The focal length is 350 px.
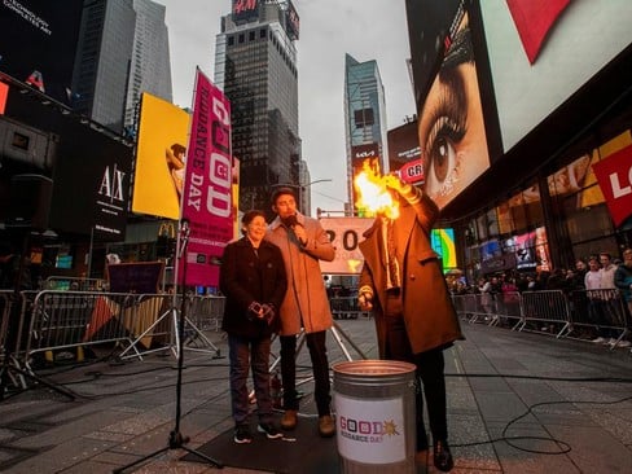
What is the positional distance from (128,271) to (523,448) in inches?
322

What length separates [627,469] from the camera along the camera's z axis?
6.84 feet

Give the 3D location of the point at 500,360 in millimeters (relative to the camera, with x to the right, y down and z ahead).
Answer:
(3308, 2216, 6153)

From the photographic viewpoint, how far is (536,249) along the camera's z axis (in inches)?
678

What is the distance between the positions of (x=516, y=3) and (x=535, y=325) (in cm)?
1238

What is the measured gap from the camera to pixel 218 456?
2.54m

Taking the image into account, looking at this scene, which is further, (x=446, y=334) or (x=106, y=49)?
(x=106, y=49)

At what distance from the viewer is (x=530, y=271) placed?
17.8 meters

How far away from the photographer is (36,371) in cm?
589

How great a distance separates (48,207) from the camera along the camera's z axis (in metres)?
4.31

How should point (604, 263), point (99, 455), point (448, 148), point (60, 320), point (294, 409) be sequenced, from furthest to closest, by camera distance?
point (448, 148) → point (604, 263) → point (60, 320) → point (294, 409) → point (99, 455)

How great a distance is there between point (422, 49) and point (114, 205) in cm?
2655

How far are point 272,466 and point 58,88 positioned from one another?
18.1 meters

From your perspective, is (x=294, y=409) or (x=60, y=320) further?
(x=60, y=320)

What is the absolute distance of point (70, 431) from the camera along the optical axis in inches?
123

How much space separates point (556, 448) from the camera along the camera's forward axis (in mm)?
2441

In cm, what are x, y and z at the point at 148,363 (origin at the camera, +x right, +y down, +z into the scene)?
(-313, 237, 667)

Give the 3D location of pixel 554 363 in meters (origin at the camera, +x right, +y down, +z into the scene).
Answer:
(3.99, 2.11, 5.71)

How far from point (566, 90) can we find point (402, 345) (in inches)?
508

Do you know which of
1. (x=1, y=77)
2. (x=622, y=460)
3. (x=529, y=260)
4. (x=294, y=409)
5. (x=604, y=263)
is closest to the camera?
(x=622, y=460)

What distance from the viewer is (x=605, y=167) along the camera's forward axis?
26.9ft

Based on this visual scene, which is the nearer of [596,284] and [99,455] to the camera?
[99,455]

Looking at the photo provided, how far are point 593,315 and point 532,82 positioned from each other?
9.40m
